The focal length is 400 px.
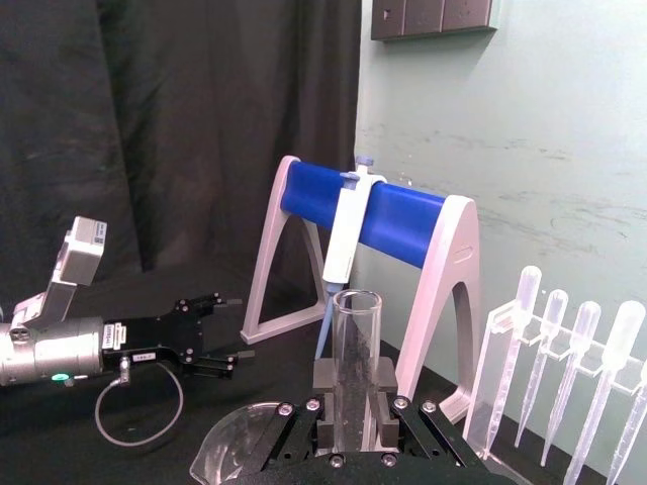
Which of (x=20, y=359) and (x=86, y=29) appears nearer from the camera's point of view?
(x=20, y=359)

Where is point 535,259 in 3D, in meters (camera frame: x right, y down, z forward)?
(0.377, 0.028, 0.703)

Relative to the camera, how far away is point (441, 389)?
20.91 inches

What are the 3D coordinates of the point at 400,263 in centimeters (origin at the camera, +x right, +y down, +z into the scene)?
(18.8, 4.8, 96.2)

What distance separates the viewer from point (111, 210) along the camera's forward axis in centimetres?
75.4

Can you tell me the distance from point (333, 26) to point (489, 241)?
21.68 inches

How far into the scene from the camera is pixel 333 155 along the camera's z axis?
3.102 ft

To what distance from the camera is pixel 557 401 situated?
0.33m

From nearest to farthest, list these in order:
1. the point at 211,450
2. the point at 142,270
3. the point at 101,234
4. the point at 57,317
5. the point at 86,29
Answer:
the point at 211,450 < the point at 101,234 < the point at 57,317 < the point at 86,29 < the point at 142,270

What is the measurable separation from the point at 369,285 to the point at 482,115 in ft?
1.70

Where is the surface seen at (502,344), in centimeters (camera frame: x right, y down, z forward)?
(15.5, 8.7, 34.2)

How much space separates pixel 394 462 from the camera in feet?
0.34

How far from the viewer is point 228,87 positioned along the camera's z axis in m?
0.81

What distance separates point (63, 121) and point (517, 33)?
0.77 meters

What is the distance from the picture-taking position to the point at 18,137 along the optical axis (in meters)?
0.64

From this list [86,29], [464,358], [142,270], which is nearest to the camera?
[464,358]

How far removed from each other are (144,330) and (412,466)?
0.38 meters

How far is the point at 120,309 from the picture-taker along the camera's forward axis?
2.265 feet

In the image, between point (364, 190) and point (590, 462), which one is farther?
point (590, 462)

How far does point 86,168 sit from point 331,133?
50.9cm

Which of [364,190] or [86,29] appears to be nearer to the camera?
[364,190]

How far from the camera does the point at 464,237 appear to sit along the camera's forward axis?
1.184ft

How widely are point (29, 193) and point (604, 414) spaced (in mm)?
1058
